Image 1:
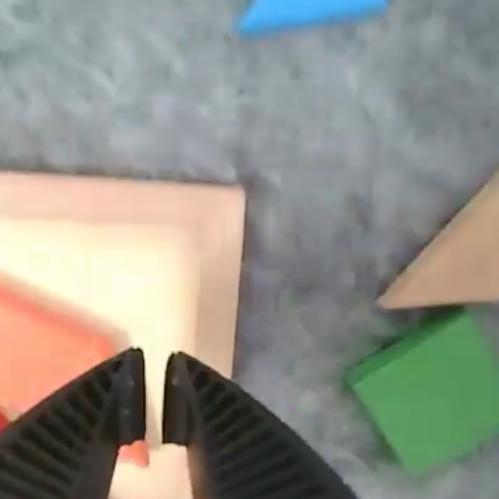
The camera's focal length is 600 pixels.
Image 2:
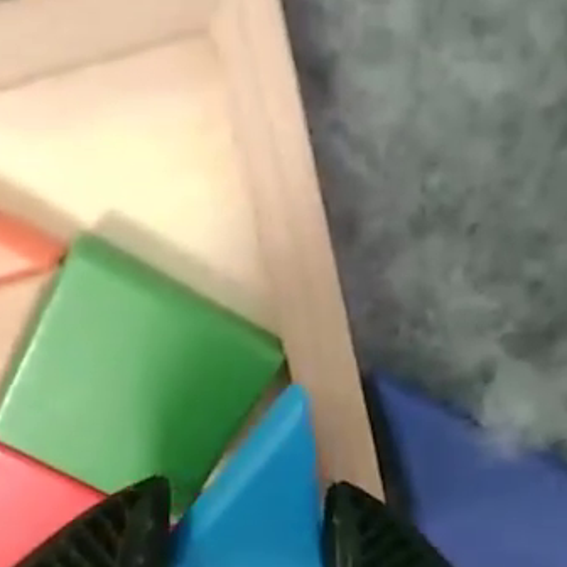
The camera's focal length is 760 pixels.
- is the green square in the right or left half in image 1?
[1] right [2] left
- [1] right
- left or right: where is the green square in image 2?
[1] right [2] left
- [2] left
